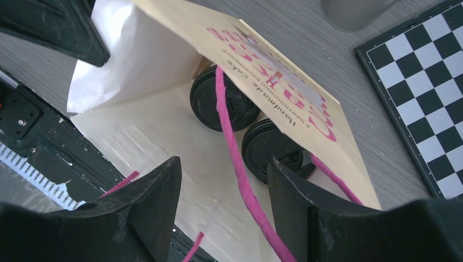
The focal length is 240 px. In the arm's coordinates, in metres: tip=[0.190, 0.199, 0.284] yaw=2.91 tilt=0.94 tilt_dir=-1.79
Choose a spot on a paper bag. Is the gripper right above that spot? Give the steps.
Paper bag: pixel (108, 94)
Spot straight below the gripper: (229, 153)
Offset right in the picture ~ -0.093 m
Offset up in the picture ~ 0.052 m
Picture right, in the arm's axes = (cos(yaw), sin(yaw)) = (cos(2.91), sin(2.91)) = (-0.973, 0.230)
Picture up, in the arm's axes = (-sin(yaw), cos(yaw)) = (-0.230, -0.973)
Move = offset right * picture right + offset up * picture up = -0.093 * (-0.973, 0.230) + 0.052 * (-0.230, -0.973) = (0.079, -0.072) m
Target = tip + move = (0.190, 0.199) + (0.079, -0.072) = (0.269, 0.127) m
Distance to move = sqrt(0.079**2 + (-0.072)**2) = 0.107 m
Lined up (within 0.02 m)? 0.107 >= 0.02, so no
